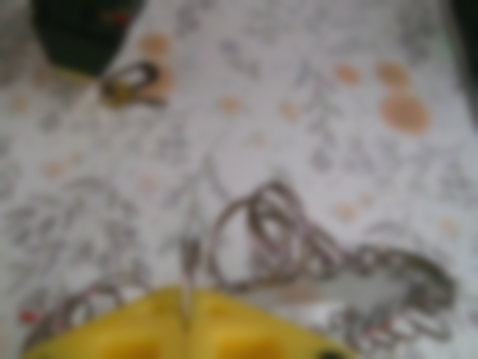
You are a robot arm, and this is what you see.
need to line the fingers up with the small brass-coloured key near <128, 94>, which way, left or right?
left

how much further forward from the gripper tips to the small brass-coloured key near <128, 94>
253 mm

